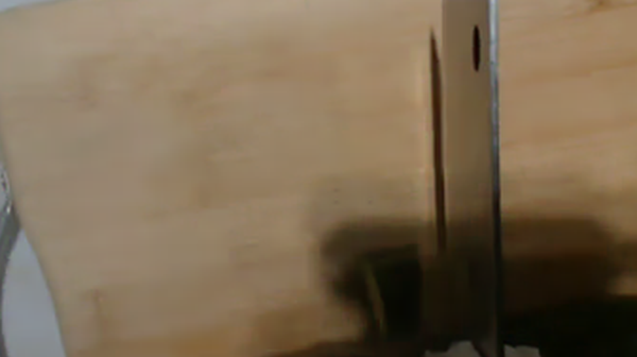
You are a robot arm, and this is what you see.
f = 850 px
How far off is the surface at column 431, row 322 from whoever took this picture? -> 277 mm
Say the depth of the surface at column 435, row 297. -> 279 mm
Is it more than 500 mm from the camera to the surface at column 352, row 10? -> No
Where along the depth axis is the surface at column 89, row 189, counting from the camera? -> 281 mm
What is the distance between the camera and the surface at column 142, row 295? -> 284 mm
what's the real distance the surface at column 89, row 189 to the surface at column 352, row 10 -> 103 mm
